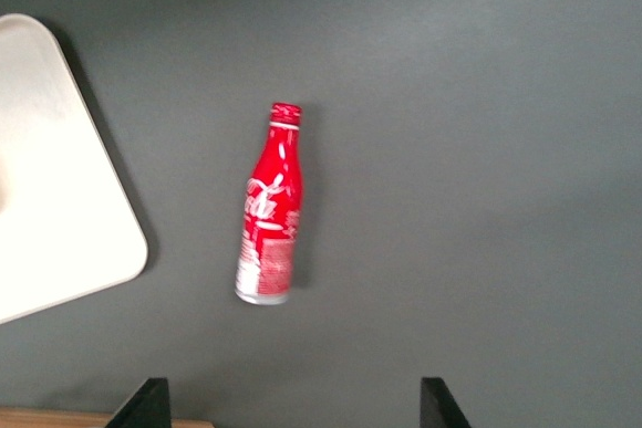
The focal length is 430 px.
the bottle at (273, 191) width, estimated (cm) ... 4.9
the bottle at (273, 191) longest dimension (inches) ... 7.2
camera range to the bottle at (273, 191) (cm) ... 37.9
